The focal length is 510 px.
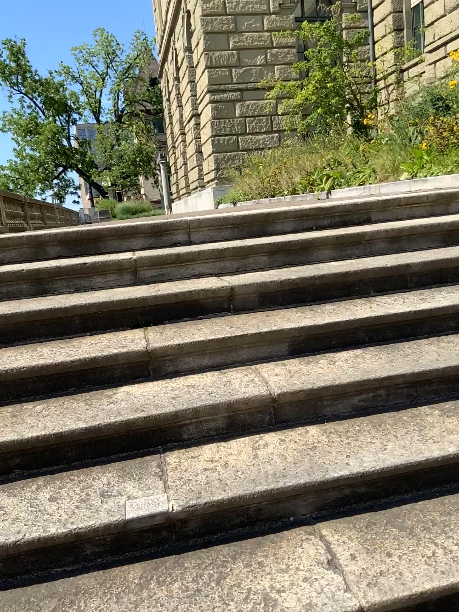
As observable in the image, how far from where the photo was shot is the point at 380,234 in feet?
9.06

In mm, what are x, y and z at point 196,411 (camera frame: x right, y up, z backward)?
(-109, -376, -1705)

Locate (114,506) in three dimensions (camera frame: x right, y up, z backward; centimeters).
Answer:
(-32, -58, -141)

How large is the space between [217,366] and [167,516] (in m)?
0.70

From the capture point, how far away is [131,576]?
1333 mm

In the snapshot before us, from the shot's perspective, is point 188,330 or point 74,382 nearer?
point 74,382

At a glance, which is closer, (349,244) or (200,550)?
(200,550)

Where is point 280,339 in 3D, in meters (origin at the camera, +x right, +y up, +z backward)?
(0.21, -0.17, -2.09)

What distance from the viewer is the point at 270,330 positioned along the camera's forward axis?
2.08m

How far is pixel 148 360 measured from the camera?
199cm

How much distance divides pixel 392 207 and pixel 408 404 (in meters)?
1.51

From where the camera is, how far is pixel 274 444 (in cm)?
165

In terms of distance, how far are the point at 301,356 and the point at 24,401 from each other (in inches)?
41.7

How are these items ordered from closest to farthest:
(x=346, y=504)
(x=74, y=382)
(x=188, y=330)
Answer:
1. (x=346, y=504)
2. (x=74, y=382)
3. (x=188, y=330)

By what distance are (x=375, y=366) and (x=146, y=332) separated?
2.98 ft

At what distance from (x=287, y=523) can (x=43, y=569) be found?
690 mm

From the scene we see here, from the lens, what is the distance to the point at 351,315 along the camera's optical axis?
2.14 meters

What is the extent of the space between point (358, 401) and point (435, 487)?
15.3 inches

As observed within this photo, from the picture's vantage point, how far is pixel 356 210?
9.64ft

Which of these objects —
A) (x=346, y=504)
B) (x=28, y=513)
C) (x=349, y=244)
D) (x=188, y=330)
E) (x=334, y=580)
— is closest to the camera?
(x=334, y=580)

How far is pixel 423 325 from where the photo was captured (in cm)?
217

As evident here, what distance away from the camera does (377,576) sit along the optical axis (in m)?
1.24
